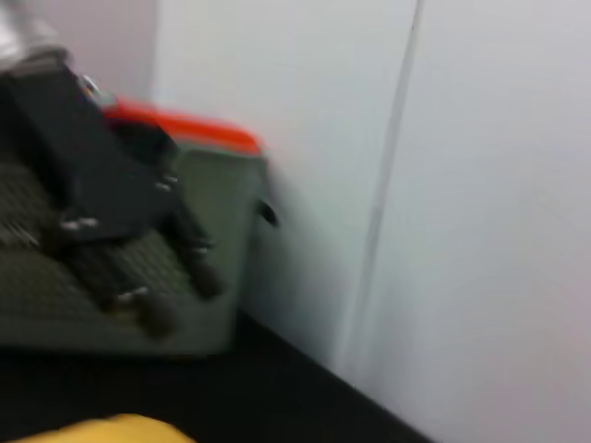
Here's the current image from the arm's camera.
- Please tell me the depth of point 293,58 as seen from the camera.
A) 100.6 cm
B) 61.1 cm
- B)
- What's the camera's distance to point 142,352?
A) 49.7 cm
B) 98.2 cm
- A)
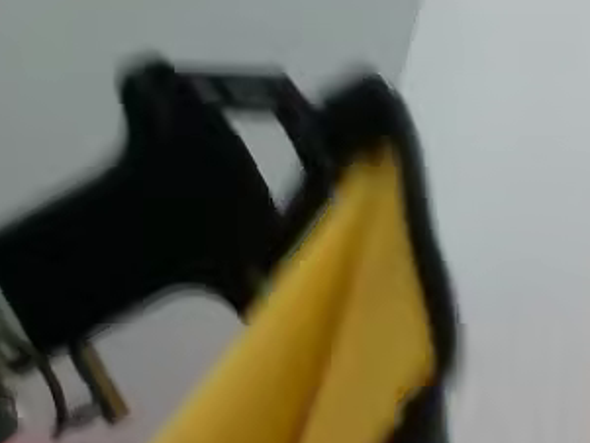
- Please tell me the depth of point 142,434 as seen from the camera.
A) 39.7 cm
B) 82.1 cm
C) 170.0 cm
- B)
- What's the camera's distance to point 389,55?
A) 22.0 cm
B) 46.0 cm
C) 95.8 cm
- C)
